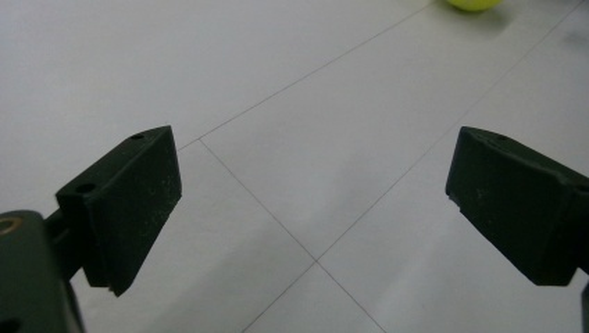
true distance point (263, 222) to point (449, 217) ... 9.3 centimeters
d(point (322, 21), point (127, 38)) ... 15.0 centimeters
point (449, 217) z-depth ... 15.0 centimeters
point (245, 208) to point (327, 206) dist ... 4.0 centimeters
